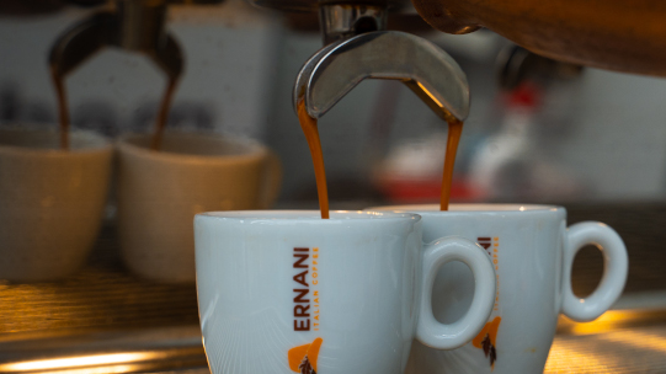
Input: The blurred background cup seen at (185, 194): how wide? Answer in a sentence.
Output: The blurred background cup seen at (185, 194) has a width of 62 millimeters.
Input: Is the espresso cup seen at (324, 308) nearer the camera than the blurred background cup seen at (185, 194), or is it the reverse? Answer in a sentence.
Output: Between the espresso cup seen at (324, 308) and the blurred background cup seen at (185, 194), the one more in the foreground is the espresso cup.
Input: Now find how far the blurred background cup seen at (185, 194) is from the cup rim seen at (305, 217). Answer in a sentence.
Output: The cup rim seen at (305, 217) and the blurred background cup seen at (185, 194) are 93 millimeters apart.
Input: wondering how long the cup rim seen at (305, 217) is
Answer in a sentence.
Output: Lengthwise, the cup rim seen at (305, 217) comes in at around 68 millimeters.
